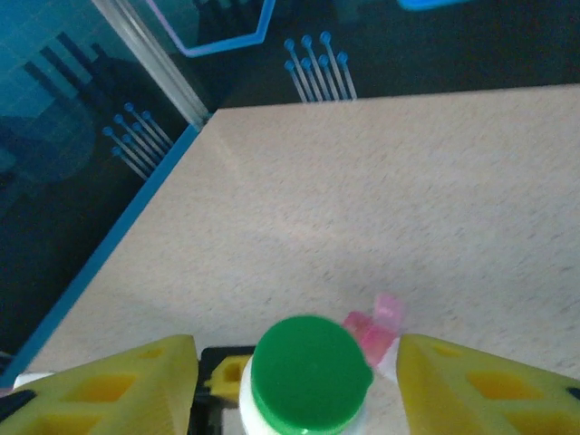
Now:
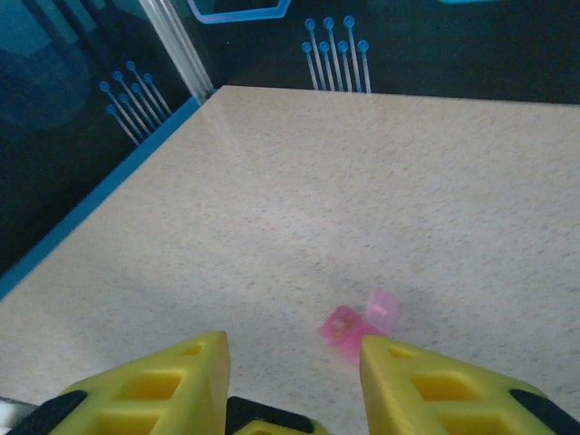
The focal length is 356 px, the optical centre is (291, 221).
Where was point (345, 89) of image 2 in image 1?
[332, 98]
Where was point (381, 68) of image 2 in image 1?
[363, 75]
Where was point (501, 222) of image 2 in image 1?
[492, 212]
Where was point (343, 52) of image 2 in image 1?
[325, 65]
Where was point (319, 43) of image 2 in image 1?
[301, 60]
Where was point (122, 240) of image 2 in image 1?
[145, 273]
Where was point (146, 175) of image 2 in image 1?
[158, 208]
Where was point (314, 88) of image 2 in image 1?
[303, 101]
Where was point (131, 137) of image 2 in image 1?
[139, 173]
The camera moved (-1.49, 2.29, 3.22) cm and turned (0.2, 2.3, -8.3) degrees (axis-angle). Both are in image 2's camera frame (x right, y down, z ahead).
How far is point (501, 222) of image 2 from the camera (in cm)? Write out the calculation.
In image 1: (492, 212)
Lens distortion: small
Corrected for the turn = (492, 212) rotated by (-0.2, -2.3, 8.3) degrees = (473, 241)
Shift in x = 473 − 501 = -28 px
Pixels from centre = 473 − 291 = 182 px
Depth = (focal length × move right − pixels from centre × move ahead) / shift = (356 × (-1.49) − 182 × 3.22) / (-28) = (-530.44 − 586.04) / (-28) = -1116.48 / (-28) = 39.9 cm
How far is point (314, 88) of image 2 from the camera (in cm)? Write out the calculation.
In image 1: (303, 101)
Lens distortion: small
Corrected for the turn = (303, 101) rotated by (-0.2, -2.3, 8.3) degrees = (306, 105)
Shift in y = 105 − 88 = 17 px
Pixels from centre = 105 − 221 = -116 px
Depth = (focal length × move down − pixels from centre × move ahead) / shift = (356 × 2.29 − (-116) × 3.22) / 17 = (815.24 − (-373.52)) / 17 = 1188.76 / 17 = 69.9 cm
